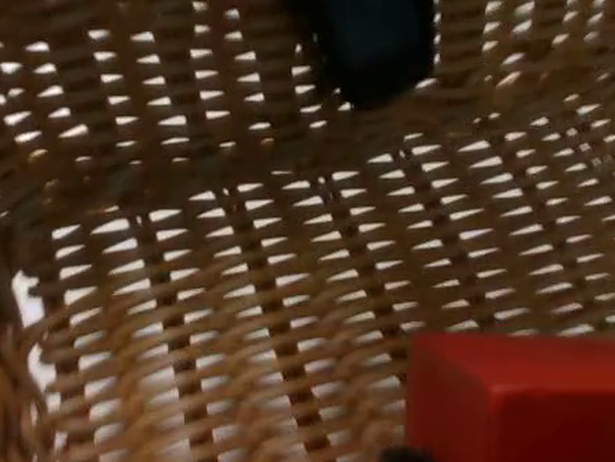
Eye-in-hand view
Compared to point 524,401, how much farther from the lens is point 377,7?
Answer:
How much farther point 377,7 is than point 524,401 from the camera: 3.5 in.
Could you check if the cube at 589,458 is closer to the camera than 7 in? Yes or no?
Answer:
Yes
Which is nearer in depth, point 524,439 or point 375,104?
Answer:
In this photo, of point 524,439 and point 375,104, the one closer to the camera is point 524,439.
